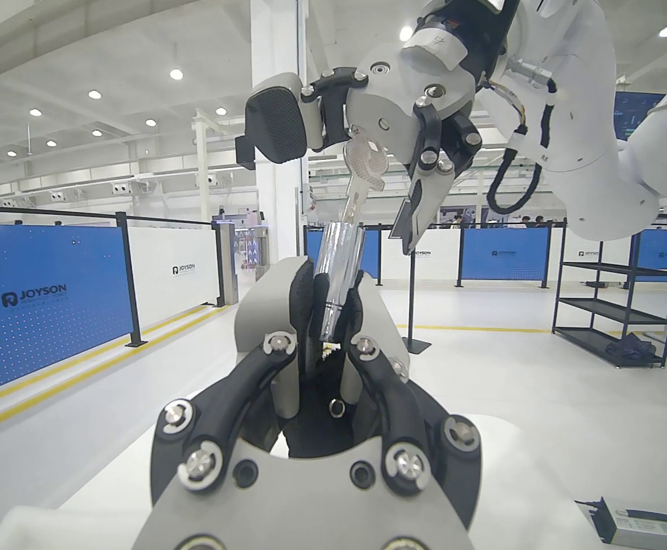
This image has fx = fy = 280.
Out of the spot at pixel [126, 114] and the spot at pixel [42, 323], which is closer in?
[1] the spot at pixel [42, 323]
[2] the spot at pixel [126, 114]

[1] the spot at pixel [42, 323]

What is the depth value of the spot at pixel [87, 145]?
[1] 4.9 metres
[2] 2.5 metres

[1] 4.9 metres

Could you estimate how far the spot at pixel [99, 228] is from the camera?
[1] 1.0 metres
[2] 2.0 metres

[2] 2.0 metres

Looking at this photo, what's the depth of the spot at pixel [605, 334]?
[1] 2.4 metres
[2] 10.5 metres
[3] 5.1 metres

[1] 2.4 metres

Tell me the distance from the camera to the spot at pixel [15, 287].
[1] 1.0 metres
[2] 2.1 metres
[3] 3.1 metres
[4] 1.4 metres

[4] 1.4 metres

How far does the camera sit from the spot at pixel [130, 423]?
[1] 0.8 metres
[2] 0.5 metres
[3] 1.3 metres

[3] 1.3 metres

